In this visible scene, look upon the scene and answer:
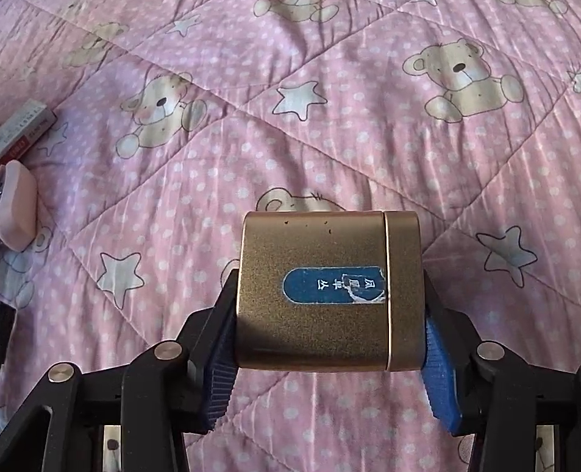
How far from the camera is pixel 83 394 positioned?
0.072 meters

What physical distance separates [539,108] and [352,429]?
17.7cm

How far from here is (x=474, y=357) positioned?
0.075 meters

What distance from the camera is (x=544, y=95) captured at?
0.159 metres

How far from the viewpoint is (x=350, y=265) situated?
0.328 ft

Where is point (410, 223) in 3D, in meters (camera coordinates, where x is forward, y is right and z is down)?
(0.102, 0.034, -0.003)

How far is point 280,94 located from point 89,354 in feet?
0.541

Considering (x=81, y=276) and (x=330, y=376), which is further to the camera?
(x=81, y=276)

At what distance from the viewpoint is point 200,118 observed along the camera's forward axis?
19.4 cm

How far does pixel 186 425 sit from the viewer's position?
0.072m

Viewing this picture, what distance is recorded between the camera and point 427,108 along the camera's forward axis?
169mm

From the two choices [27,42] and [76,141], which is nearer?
[76,141]

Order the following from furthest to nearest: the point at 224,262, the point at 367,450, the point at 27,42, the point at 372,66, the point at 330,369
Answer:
1. the point at 27,42
2. the point at 372,66
3. the point at 224,262
4. the point at 367,450
5. the point at 330,369

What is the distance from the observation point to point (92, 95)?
225 mm

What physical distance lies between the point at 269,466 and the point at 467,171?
0.149 meters

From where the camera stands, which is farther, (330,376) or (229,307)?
(330,376)

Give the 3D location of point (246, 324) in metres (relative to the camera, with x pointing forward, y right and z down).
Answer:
(0.099, -0.012, 0.024)

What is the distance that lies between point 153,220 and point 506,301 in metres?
0.161

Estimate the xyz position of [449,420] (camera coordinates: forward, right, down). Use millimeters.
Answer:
(70, 33, 42)

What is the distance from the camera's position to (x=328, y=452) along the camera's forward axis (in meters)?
0.123

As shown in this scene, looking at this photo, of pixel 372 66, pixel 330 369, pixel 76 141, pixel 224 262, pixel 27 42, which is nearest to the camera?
pixel 330 369

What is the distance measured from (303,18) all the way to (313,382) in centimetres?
20.9

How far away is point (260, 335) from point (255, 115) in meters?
0.128
